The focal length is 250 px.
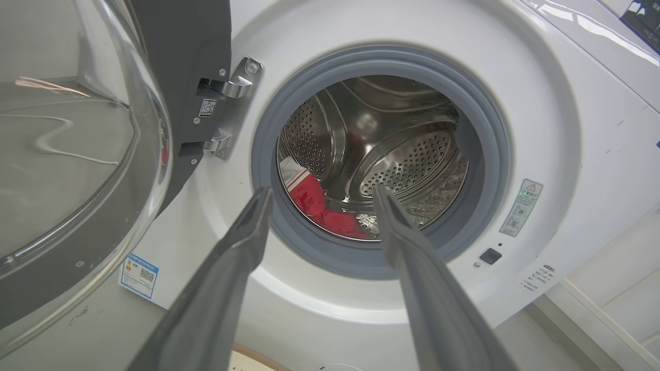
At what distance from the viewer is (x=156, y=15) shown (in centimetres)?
17.8

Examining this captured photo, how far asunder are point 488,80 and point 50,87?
1.262 ft

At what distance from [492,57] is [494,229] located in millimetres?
227

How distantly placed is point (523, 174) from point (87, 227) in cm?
46.3

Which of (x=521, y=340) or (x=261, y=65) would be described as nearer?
(x=261, y=65)

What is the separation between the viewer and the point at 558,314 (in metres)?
1.365

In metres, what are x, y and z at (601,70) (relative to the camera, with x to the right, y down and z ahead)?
(0.280, -0.113, 0.244)

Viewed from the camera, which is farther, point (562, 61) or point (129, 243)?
point (562, 61)

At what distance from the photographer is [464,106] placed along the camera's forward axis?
0.290 metres

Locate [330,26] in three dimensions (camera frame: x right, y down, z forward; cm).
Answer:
(0.3, -17.0, 27.9)

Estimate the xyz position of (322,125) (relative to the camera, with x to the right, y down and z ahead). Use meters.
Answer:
(-0.016, -0.153, 0.724)

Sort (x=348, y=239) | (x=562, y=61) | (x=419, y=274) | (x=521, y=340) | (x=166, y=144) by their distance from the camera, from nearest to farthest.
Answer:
(x=419, y=274)
(x=166, y=144)
(x=562, y=61)
(x=348, y=239)
(x=521, y=340)

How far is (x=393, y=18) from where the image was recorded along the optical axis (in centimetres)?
26.7

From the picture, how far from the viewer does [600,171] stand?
283 mm

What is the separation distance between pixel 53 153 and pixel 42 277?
9.8 centimetres

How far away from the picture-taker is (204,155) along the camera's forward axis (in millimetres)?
362

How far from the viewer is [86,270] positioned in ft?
0.595

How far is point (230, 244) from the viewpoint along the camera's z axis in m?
0.080

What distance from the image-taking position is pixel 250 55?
30.2cm

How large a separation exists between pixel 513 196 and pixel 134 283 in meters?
0.667

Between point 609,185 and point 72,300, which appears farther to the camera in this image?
point 609,185

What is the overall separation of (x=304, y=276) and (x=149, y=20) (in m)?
0.396

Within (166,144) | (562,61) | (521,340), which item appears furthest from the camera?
(521,340)
